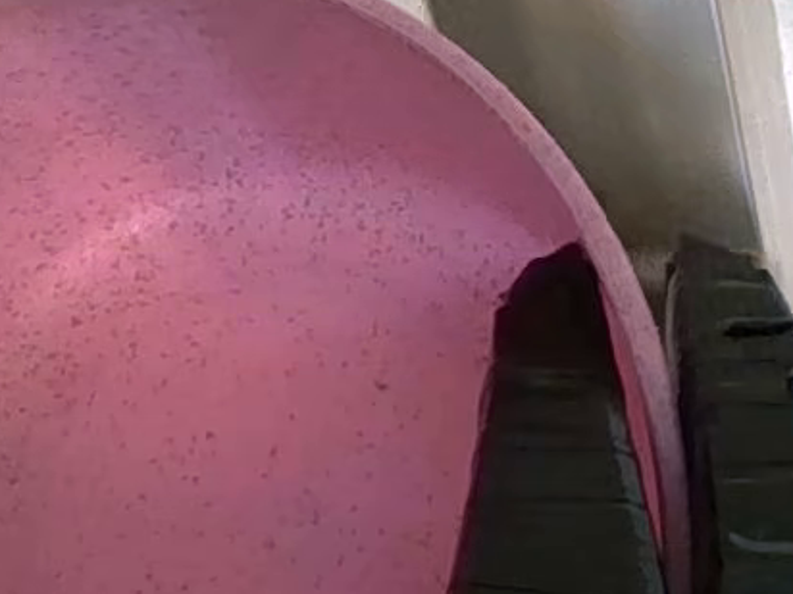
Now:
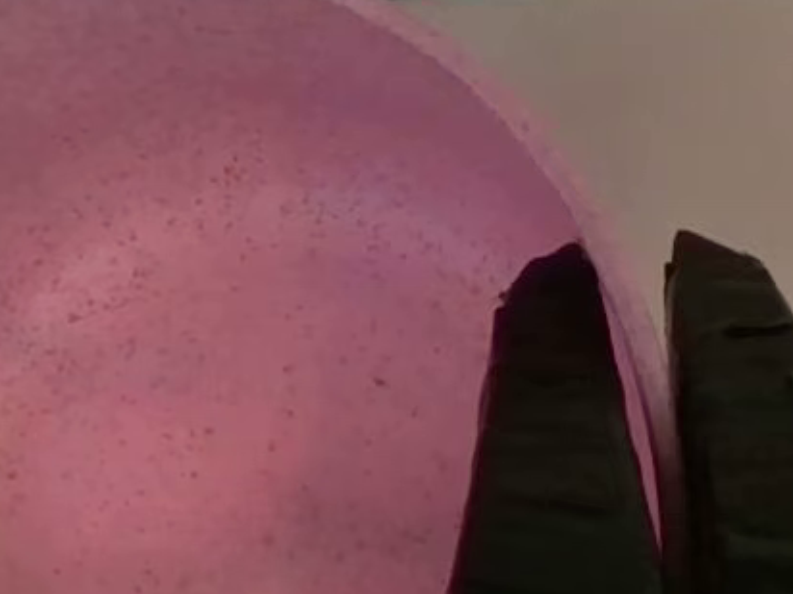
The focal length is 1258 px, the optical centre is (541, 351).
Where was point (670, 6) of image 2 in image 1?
out of view
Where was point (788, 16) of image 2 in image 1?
out of view
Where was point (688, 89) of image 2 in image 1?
out of view
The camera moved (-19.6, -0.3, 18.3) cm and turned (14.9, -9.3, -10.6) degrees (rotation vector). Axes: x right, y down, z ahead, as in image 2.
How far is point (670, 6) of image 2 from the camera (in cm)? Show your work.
Match in image 1: out of view, so can't triangulate
Estimated depth ≈ 22.4 cm
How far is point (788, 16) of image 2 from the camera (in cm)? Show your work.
Match in image 1: out of view, so can't triangulate
Estimated depth ≈ 21.4 cm
